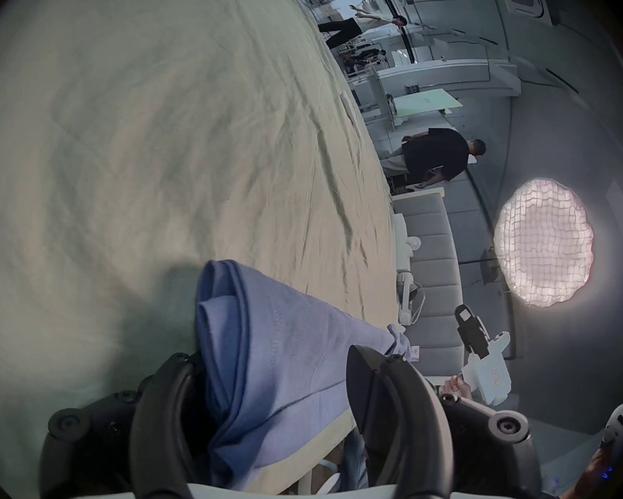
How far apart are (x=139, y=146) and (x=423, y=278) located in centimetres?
125.5

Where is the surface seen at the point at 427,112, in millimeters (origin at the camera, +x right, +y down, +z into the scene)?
(2354, -2694, 3288)

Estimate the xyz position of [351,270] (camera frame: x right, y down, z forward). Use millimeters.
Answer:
(57, 30, 298)

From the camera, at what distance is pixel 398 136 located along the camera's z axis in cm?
329.8

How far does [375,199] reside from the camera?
0.638 metres

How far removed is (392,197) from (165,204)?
5.074 feet

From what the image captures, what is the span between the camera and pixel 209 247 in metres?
0.094

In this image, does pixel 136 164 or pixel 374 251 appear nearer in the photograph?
pixel 136 164

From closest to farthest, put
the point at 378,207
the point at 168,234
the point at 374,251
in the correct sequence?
1. the point at 168,234
2. the point at 374,251
3. the point at 378,207

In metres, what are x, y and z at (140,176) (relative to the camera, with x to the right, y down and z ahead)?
(-0.068, -0.030, 0.064)

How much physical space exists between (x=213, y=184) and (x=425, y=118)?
183.76 inches

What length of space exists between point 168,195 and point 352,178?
36.3cm

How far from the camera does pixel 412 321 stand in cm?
93.6

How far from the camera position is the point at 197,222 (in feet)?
0.291

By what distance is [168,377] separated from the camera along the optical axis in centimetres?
5.8

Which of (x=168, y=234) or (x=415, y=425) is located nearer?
(x=415, y=425)

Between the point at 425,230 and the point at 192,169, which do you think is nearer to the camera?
the point at 192,169

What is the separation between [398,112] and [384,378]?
445.7cm

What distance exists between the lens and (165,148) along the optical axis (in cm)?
7.4

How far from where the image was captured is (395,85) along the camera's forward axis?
4.223m

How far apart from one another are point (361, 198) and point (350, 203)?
0.108 metres

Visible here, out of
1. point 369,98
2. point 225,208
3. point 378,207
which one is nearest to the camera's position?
point 225,208

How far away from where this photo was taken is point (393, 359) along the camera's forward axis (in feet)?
0.267
